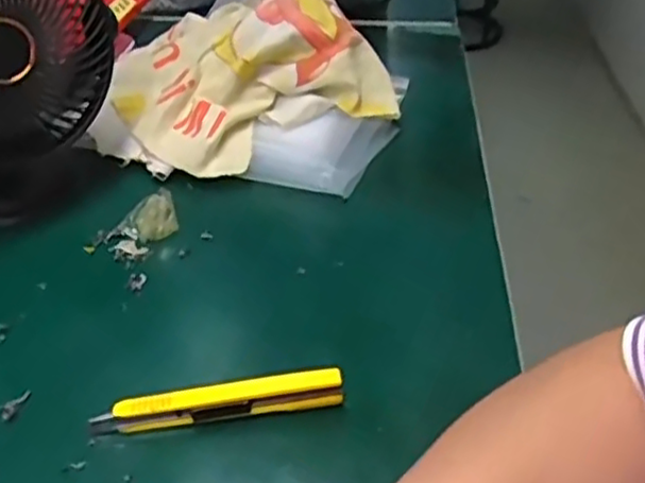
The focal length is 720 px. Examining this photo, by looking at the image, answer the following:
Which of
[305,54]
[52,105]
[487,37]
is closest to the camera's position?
[52,105]

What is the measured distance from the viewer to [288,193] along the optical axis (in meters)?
0.516

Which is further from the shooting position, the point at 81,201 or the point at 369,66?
the point at 369,66

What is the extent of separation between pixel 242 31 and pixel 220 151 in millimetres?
103

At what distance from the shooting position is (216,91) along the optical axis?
53.9cm

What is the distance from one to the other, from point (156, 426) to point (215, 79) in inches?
10.97

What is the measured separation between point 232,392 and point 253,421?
0.065 ft

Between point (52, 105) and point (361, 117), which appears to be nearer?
point (52, 105)

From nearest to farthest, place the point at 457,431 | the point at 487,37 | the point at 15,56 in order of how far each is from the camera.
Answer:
1. the point at 457,431
2. the point at 15,56
3. the point at 487,37

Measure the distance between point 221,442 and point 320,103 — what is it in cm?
28.8

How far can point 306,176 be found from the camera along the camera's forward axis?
1.701ft

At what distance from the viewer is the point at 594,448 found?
28.7cm

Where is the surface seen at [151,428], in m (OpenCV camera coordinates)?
(-0.085, 0.093, 0.360)

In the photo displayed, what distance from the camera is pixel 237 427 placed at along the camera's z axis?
36.4 centimetres

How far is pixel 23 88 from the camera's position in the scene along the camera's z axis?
1.543ft

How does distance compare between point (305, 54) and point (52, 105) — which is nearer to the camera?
point (52, 105)

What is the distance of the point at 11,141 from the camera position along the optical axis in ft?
1.536

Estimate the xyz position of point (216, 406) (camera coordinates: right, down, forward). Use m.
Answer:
(-0.053, 0.081, 0.360)

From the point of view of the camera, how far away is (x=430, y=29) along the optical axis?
75.1 centimetres

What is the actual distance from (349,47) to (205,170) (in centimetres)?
14.5

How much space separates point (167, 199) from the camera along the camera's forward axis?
489mm

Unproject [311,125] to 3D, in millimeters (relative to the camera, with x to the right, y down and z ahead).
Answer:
(-8, -88, 548)

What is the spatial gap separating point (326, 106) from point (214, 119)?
0.089m
